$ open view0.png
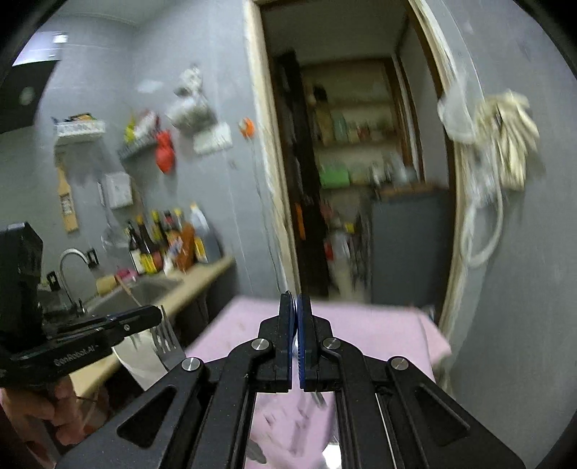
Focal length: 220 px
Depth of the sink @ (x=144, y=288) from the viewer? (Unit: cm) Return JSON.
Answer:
{"answer_cm": 78.7}
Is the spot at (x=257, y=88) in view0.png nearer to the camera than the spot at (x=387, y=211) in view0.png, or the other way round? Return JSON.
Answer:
{"answer": "spot at (x=257, y=88) in view0.png"}
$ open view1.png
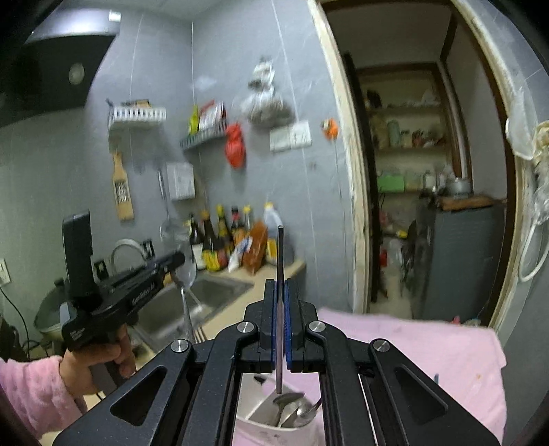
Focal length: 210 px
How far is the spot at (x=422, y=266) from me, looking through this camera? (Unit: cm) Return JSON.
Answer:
{"answer_cm": 111.2}
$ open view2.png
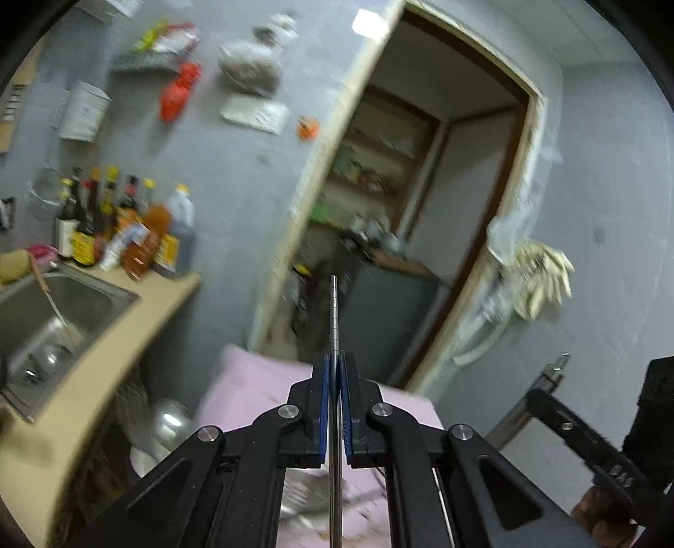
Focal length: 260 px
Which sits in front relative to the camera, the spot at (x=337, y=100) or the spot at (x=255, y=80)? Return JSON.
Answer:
{"answer": "spot at (x=255, y=80)"}
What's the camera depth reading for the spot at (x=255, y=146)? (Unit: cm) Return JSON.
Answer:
{"answer_cm": 60.1}
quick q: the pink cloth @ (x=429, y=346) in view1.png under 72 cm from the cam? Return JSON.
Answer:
{"answer": true}
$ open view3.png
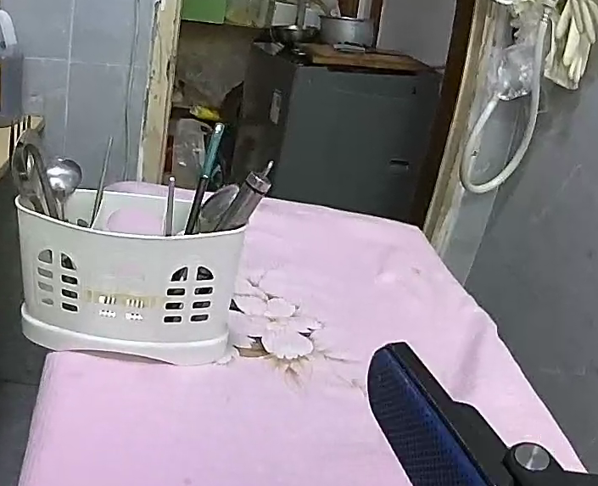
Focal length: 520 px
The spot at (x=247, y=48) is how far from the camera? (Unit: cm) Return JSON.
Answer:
{"answer_cm": 217.6}
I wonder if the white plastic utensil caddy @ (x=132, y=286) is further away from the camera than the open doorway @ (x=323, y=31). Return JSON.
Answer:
{"answer": false}
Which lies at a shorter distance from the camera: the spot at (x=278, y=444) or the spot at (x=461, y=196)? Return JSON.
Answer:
{"answer": "spot at (x=278, y=444)"}
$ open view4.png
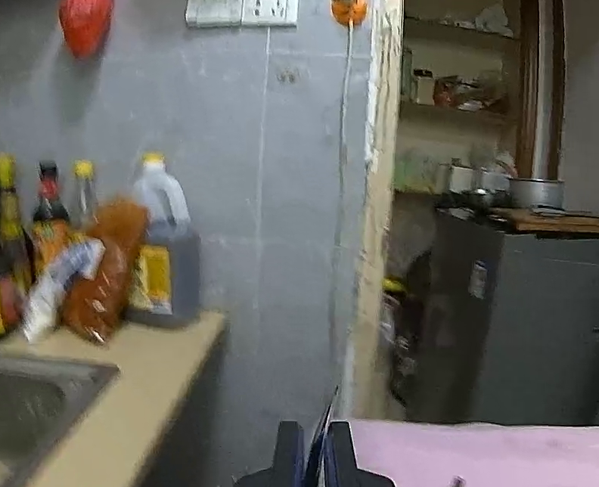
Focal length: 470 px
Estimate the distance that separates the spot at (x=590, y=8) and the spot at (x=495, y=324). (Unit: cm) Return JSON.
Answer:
{"answer_cm": 128.0}
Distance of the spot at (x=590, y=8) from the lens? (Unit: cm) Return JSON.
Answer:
{"answer_cm": 133.4}
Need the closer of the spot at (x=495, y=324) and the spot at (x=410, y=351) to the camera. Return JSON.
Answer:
{"answer": "spot at (x=495, y=324)"}
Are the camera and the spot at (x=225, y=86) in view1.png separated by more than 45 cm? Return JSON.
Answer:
{"answer": true}
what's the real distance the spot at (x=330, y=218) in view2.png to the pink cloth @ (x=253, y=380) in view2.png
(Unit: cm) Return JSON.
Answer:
{"answer_cm": 169.2}
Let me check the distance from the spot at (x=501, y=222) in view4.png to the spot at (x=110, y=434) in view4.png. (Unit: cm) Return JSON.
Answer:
{"answer_cm": 108.0}
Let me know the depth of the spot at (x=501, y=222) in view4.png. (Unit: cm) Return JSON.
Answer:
{"answer_cm": 115.8}
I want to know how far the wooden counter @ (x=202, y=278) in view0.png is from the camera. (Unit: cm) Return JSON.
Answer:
{"answer_cm": 75.8}
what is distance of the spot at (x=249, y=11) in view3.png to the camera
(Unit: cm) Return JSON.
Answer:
{"answer_cm": 209.4}
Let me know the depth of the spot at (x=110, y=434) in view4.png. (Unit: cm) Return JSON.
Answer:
{"answer_cm": 38.5}
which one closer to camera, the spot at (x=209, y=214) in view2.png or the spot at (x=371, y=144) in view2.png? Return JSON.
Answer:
{"answer": "spot at (x=209, y=214) in view2.png"}
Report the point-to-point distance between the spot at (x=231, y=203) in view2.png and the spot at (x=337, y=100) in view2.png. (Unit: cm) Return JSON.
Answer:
{"answer_cm": 42.1}
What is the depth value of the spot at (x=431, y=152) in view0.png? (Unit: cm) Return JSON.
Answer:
{"answer_cm": 119.4}
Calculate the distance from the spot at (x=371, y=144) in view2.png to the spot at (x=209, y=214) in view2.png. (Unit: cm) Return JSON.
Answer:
{"answer_cm": 162.0}
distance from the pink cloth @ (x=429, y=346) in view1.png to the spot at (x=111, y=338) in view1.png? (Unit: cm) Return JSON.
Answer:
{"answer_cm": 51.2}
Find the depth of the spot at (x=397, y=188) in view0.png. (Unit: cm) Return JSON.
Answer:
{"answer_cm": 107.9}
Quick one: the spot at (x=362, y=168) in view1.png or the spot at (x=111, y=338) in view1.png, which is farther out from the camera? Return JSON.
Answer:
{"answer": "spot at (x=362, y=168) in view1.png"}
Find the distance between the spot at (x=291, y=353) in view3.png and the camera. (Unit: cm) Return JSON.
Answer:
{"answer_cm": 48.4}
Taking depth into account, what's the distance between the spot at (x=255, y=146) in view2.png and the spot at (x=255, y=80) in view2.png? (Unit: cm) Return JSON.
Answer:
{"answer_cm": 19.4}
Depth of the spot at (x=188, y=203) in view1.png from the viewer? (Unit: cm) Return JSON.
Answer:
{"answer_cm": 97.6}
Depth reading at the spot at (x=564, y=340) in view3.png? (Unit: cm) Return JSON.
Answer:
{"answer_cm": 96.0}
